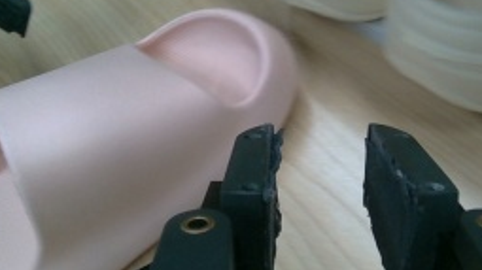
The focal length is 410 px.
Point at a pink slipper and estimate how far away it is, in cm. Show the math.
Pixel: (110, 133)
Opposite edges: (29, 80), (120, 269)
Size in pixels = √((120 − 29)² + (269 − 80)²) = 210 px
Actual size ≈ 9.3 cm
Distance from the camera = focal length × actual size / size in pixels = 410 × 9.3 / 210 = 18.2 cm
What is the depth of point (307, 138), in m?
0.213
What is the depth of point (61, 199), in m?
0.163
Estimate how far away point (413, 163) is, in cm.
8.4
